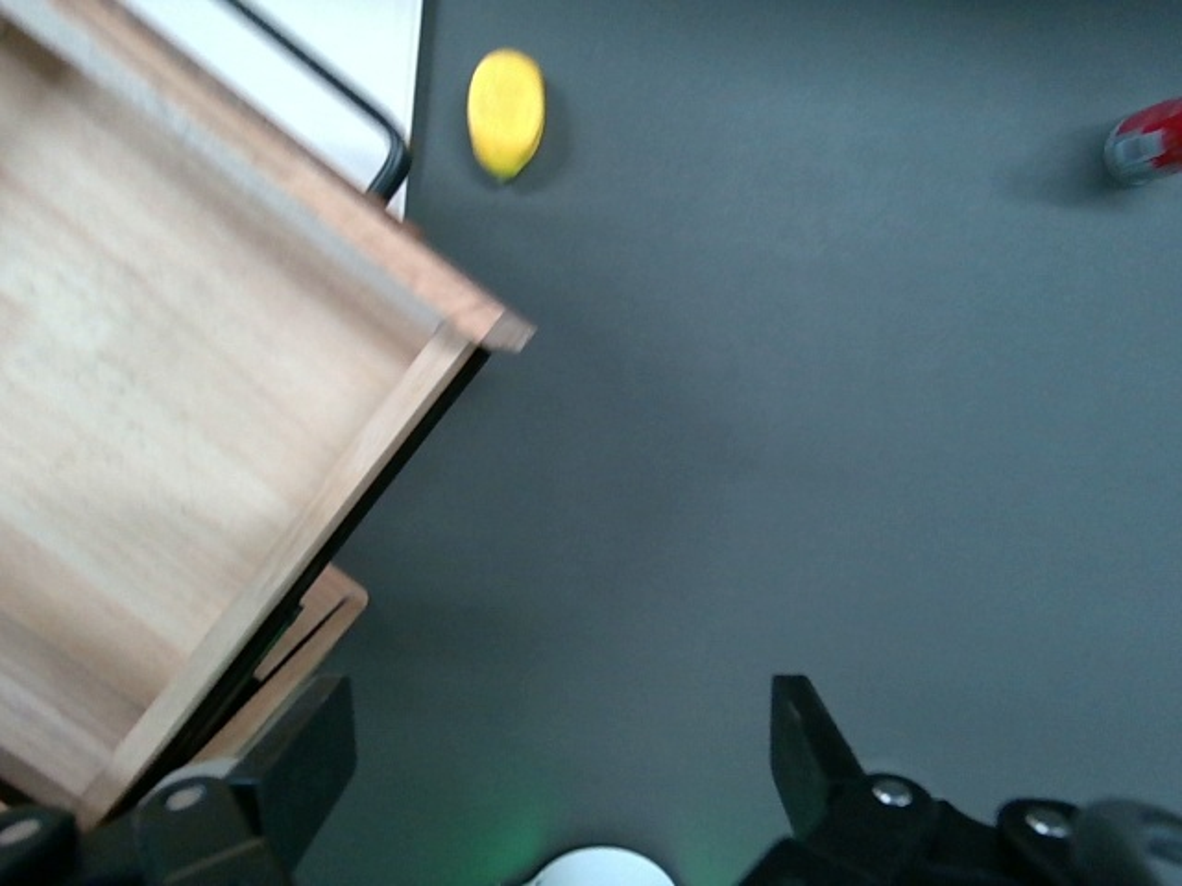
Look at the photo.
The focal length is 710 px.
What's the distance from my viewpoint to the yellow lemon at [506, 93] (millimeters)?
496 millimeters.
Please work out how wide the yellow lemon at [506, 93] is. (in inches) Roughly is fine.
2 inches.
